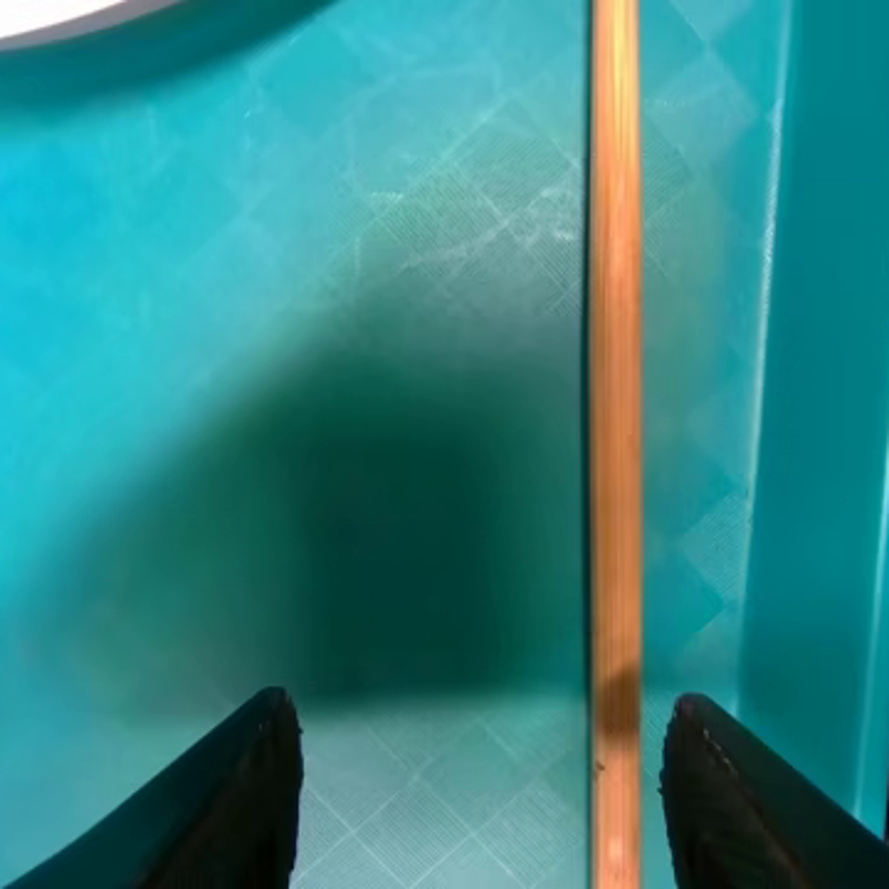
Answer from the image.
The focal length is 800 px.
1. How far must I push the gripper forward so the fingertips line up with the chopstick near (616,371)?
Depth-wise, along the approach, the chopstick near (616,371) lies in front of the fingers by 0.036 meters.
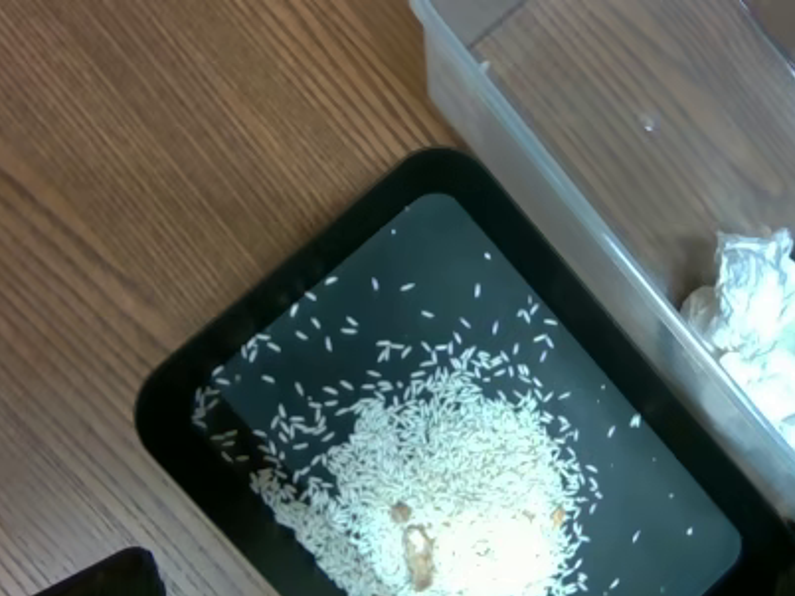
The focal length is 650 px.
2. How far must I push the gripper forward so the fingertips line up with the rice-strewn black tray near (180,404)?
Depth-wise, along the approach, the rice-strewn black tray near (180,404) lies in front of the fingers by 0.190 meters.
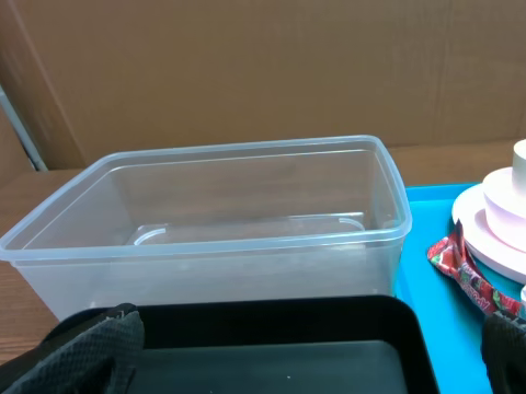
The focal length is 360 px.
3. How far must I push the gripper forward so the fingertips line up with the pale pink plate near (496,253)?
Depth-wise, along the approach, the pale pink plate near (496,253) lies in front of the fingers by 0.196 meters.
